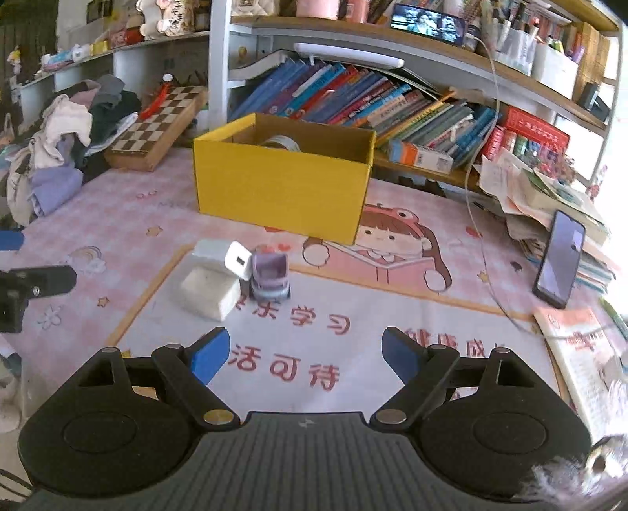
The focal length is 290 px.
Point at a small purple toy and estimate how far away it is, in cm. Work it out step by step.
Location: (270, 275)
Opposite edges: (269, 301), (270, 252)
Size in the image = √((270 − 269)² + (301 − 252)²) = 49 px
Actual size ≈ 4.9 cm
Distance from the camera = focal length × actual size / size in the image = 290 × 4.9 / 49 = 29.0 cm
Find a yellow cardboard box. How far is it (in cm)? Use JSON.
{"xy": [281, 189], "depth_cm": 36.9}
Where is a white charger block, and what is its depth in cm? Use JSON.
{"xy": [226, 258], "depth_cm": 26.1}
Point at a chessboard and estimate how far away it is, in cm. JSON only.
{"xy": [157, 122], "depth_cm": 55.5}
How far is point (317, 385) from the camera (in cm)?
23.6
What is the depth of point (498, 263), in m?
0.407
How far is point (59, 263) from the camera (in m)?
0.308
